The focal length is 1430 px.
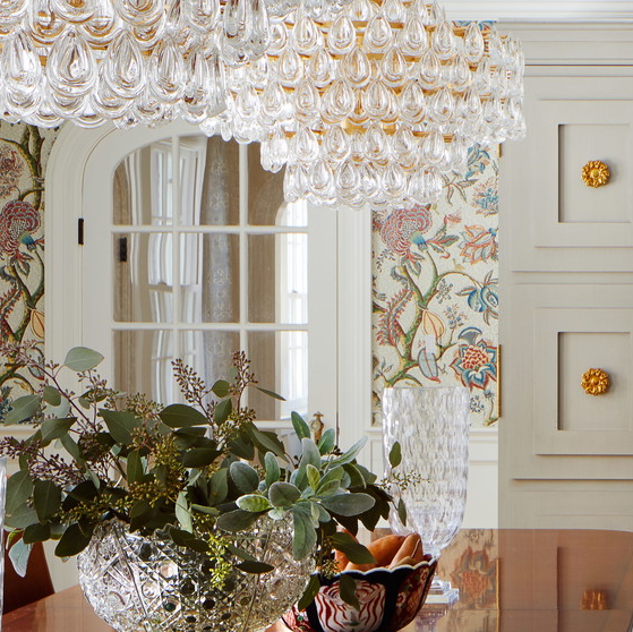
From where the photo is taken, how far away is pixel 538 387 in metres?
4.57

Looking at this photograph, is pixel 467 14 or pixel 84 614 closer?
pixel 84 614

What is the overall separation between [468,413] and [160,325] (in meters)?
2.87

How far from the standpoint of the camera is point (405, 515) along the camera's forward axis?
90.6 inches

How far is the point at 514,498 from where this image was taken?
15.1 ft

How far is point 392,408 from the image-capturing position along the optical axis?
2457 millimetres

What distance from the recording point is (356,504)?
172 cm

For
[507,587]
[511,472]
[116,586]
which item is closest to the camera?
[116,586]

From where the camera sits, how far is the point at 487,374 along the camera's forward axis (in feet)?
16.8

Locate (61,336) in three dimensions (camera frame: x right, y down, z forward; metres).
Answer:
(-0.93, 0.08, 5.20)

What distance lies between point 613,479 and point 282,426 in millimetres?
1225

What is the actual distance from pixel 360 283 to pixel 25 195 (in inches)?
49.9

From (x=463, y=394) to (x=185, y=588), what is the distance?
0.92m

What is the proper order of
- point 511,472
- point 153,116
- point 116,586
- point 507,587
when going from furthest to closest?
point 511,472 > point 507,587 > point 153,116 > point 116,586

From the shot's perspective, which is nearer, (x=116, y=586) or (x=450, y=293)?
(x=116, y=586)

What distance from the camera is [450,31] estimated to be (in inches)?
113

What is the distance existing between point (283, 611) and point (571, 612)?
2.60 feet

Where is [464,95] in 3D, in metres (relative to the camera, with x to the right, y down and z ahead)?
(0.31, -0.45, 2.95)

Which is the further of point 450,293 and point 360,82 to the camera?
point 450,293

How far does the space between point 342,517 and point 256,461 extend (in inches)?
13.5

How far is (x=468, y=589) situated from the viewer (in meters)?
2.62

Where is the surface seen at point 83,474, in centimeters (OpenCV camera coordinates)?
(-27, 19, 167)

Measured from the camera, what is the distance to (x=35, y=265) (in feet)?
17.1
